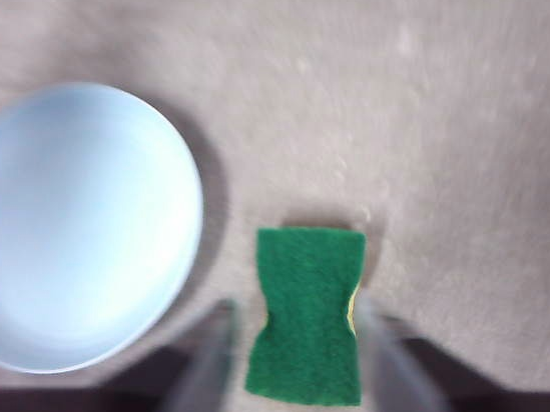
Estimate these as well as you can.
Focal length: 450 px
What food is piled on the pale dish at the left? There is no food on the pale dish; the part in view is empty.
nearer the camera? the surface at (344, 280) or the surface at (456, 395) surface at (456, 395)
Q: distance between the spot near (308, 315) and the plate near (75, 225)? Answer in centimetres. No need to be exact. 18
Is the plate near (75, 225) in excess of 20 centimeters from the lens? Answer yes or no. Yes.
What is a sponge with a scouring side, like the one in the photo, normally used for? It is normally used for scrubbing and washing dishes or surfaces.
Kindly provide the distance between the surface at (422, 398) and the surface at (198, 98). Answer in centimetres. No need to be exact. 30
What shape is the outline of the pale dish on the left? Round or oval
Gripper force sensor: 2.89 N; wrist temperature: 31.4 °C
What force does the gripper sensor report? The gripper force sensor reports 2.89 N.
